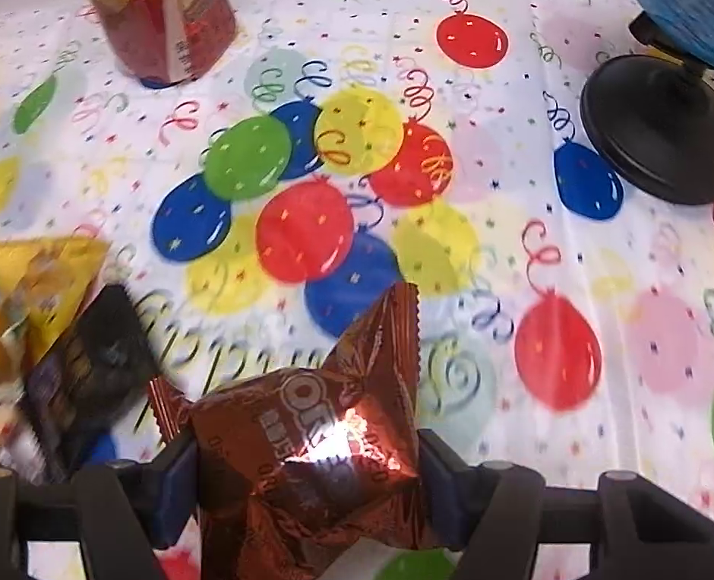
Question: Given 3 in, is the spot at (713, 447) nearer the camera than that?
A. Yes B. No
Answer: B. No

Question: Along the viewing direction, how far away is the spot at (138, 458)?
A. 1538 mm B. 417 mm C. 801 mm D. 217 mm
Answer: D. 217 mm

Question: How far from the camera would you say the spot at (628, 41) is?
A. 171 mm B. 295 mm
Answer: B. 295 mm

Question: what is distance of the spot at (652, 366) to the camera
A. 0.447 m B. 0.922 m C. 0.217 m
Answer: C. 0.217 m

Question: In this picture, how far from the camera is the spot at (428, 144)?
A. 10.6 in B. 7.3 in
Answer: A. 10.6 in

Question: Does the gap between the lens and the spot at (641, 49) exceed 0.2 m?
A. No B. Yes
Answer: B. Yes

